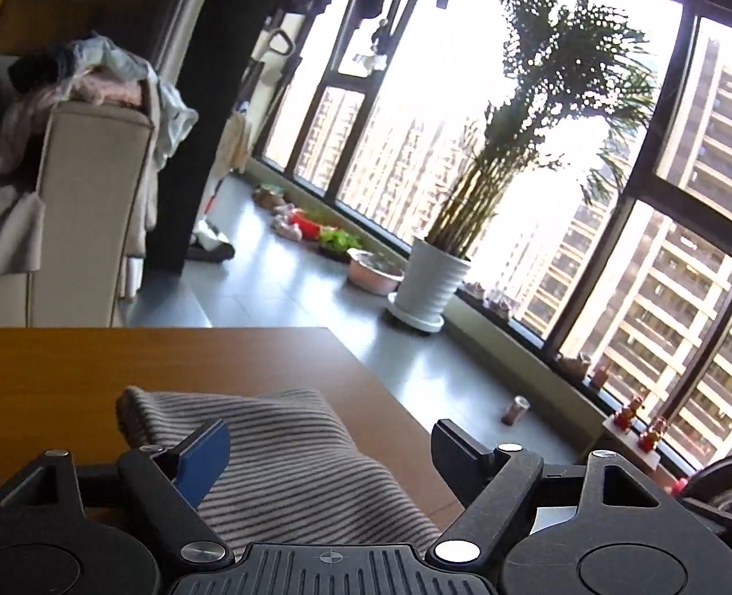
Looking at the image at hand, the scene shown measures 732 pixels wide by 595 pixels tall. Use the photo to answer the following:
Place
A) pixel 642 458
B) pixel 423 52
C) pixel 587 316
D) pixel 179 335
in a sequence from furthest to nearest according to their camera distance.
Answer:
pixel 423 52 → pixel 587 316 → pixel 642 458 → pixel 179 335

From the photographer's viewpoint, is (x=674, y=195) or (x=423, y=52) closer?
(x=674, y=195)

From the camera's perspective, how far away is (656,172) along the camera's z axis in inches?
62.84

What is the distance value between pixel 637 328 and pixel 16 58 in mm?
2674

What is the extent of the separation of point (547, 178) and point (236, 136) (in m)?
1.48

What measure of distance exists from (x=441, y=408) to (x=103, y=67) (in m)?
1.51

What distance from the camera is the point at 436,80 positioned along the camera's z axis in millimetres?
2519

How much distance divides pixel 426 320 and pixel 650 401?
118.0 centimetres

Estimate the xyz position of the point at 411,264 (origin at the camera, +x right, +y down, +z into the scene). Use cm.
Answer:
(22.2, -16.1, 208.3)

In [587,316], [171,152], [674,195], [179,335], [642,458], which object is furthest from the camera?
[587,316]

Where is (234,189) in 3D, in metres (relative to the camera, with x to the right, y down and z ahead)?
(-1.060, -0.898, 3.350)

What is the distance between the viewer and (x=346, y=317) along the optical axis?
1.96m

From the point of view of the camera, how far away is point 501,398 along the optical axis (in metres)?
1.83

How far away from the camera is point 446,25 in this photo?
242.0 cm

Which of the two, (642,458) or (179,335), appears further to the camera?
(642,458)

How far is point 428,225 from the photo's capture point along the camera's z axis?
2599 millimetres

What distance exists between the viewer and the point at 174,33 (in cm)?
101.5

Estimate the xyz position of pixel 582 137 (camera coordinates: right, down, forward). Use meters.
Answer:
(1.050, -0.773, 1.792)

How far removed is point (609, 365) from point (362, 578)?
83.30 inches

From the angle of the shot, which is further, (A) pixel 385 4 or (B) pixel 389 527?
(A) pixel 385 4

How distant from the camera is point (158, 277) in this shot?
1.53 metres

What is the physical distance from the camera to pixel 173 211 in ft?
4.71

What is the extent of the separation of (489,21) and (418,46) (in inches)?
24.27
